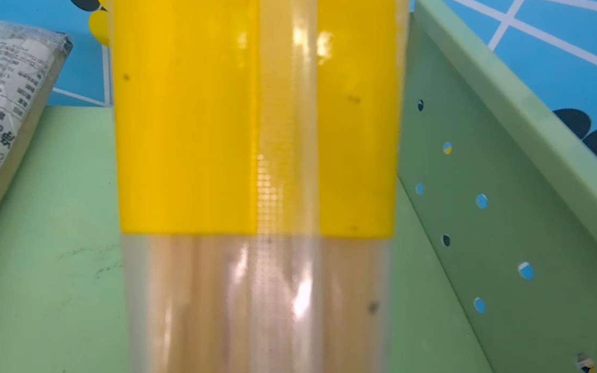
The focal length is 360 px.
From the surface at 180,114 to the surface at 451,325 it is 16 centimetres.
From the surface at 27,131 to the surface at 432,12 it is 21 centimetres.
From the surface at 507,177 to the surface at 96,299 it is 17 centimetres.
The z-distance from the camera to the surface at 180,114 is 6 centimetres.
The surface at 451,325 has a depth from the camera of 18 centimetres.
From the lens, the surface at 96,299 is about 14 centimetres away.
